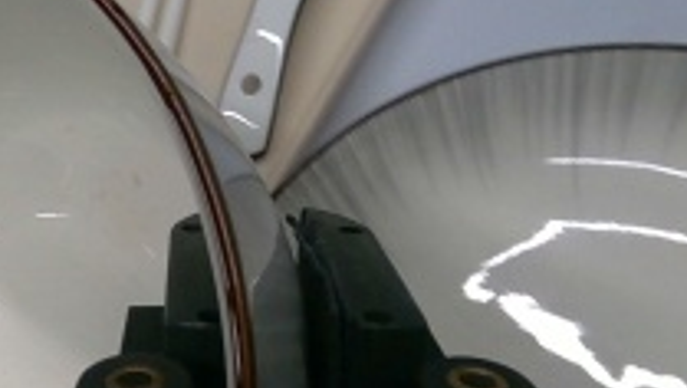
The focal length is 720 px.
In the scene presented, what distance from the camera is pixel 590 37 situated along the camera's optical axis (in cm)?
21.6

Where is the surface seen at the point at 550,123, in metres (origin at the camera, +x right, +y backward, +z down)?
(0.047, -0.182, -0.016)

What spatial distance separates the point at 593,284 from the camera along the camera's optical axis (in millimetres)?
179

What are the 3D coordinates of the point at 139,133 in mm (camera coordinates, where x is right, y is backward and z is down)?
(-44, -149, -13)

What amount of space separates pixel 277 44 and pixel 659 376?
12.5 centimetres

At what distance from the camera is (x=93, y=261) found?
16.3cm

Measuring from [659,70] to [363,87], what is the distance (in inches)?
2.91

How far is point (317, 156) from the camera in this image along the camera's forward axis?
169mm

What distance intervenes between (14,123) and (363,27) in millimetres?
106

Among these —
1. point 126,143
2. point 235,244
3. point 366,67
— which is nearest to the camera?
point 235,244

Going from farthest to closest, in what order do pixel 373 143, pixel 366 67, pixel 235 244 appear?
pixel 366 67, pixel 373 143, pixel 235 244

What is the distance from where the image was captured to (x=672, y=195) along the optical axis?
18.2 centimetres

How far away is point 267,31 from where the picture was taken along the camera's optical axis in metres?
0.208

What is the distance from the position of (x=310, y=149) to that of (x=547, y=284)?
0.071 metres

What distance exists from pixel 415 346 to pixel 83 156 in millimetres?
106

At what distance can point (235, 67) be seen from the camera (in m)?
0.206

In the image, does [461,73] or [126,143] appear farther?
[461,73]

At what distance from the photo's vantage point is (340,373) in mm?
79

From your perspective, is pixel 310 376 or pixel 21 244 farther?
pixel 21 244

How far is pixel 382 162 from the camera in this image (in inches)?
6.94

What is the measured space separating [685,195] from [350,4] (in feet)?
0.341

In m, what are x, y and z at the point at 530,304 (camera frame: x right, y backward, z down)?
(0.043, -0.179, 0.026)
